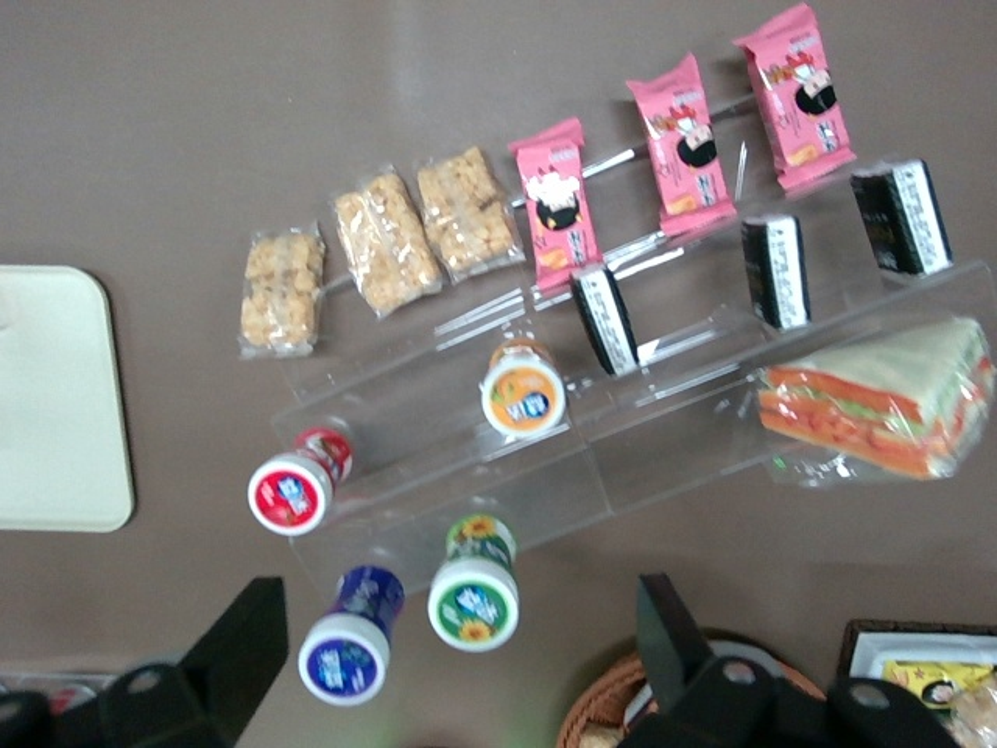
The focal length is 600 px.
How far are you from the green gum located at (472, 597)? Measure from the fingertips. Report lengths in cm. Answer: The fingertips are 22.1 cm from the green gum located at (472, 597).
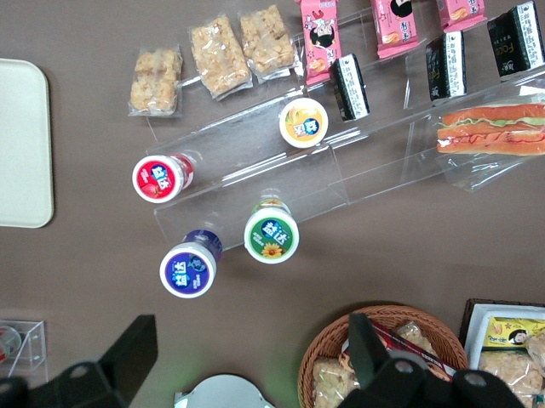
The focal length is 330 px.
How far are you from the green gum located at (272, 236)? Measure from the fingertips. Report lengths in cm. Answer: The fingertips are 17.0 cm from the green gum located at (272, 236).
